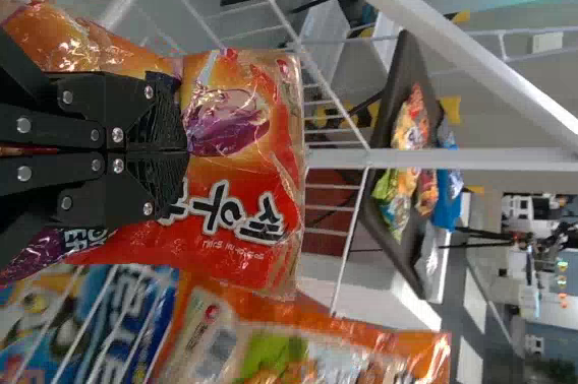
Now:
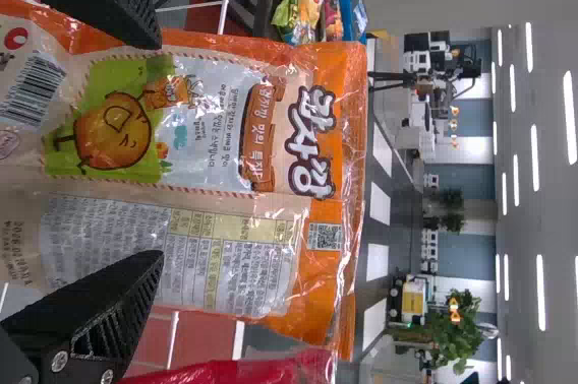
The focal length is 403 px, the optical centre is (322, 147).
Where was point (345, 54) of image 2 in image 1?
[433, 344]
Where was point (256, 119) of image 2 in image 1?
out of view
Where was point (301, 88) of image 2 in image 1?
[396, 377]
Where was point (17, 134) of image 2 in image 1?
out of view
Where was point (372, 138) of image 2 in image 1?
[464, 287]
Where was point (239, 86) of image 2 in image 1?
[350, 372]
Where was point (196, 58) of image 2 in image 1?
[322, 345]
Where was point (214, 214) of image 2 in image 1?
out of view
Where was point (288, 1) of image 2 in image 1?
[388, 176]
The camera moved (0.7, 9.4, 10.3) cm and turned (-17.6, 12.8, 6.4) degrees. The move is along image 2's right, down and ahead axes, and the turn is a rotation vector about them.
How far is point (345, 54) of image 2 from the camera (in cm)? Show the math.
In image 1: (433, 344)
Lens distortion: small
Corrected for the turn = (433, 344) rotated by (17.6, -12.8, -6.4) degrees = (346, 196)
Parallax in y = 196 - 54 = 142 px
Pixels from centre = 196 - 147 = 49 px
Depth = (focal length * move down - pixels from centre * move ahead) / parallax = (403 * 9.4 - 49 * 10.3) / 142 = (3788.2 - 504.7) / 142 = 3283.5 / 142 = 23.1 cm
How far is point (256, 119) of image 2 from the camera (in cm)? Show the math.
In image 1: out of view, so can't triangulate
Depth by eye: about 19.6 cm
